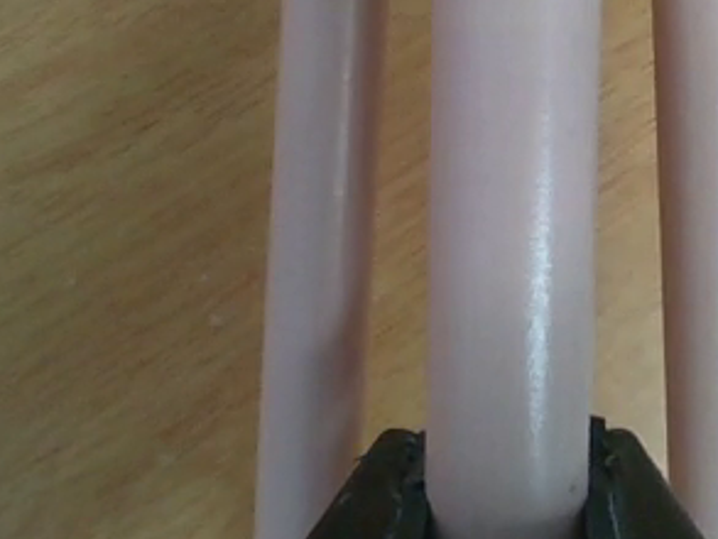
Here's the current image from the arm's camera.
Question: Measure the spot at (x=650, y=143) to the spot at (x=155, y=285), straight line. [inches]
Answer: 3.5

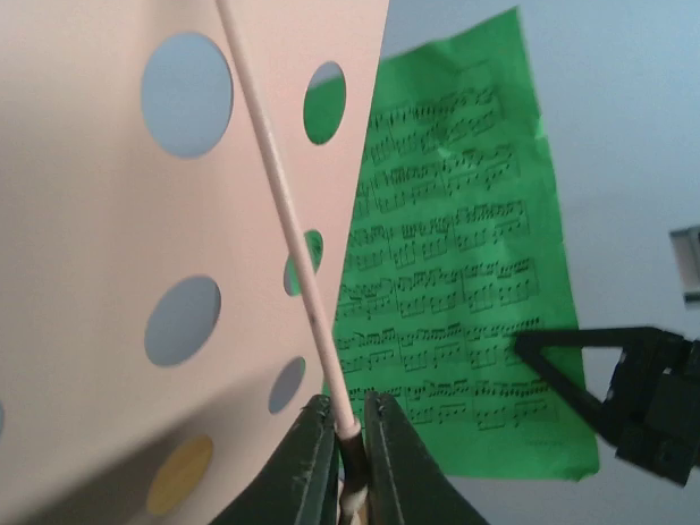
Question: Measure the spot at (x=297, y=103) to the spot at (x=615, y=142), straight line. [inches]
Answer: 17.8

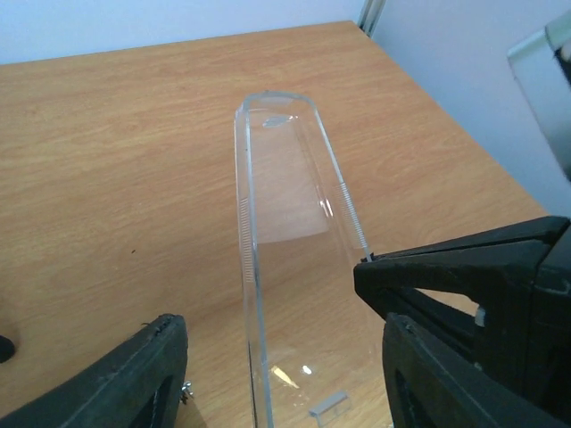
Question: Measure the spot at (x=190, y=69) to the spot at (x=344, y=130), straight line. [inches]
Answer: 10.4

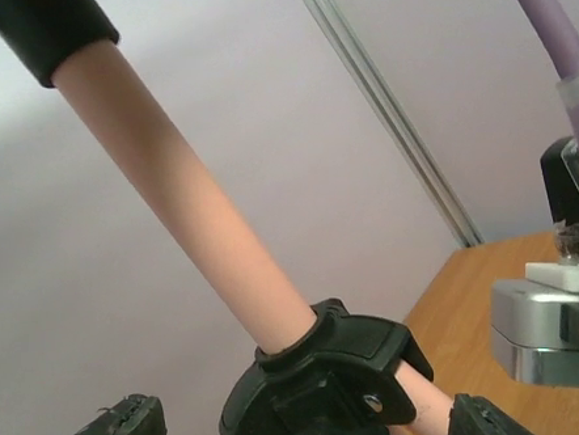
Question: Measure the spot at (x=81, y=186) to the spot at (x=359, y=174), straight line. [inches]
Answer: 16.2

